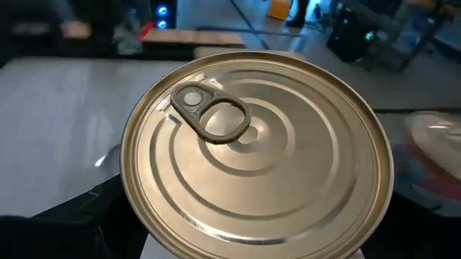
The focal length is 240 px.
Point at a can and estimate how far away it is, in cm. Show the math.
Location: (258, 175)
Endpoints: (120, 155), (391, 155)
Size in pixels = 391 − 120 = 271 px
Real size ≈ 9.3 cm
Distance = focal length × real size / size in pixels = 240 × 9.3 / 271 = 8.2 cm
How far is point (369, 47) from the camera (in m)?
2.748
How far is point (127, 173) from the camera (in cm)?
7.6
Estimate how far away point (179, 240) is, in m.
0.067
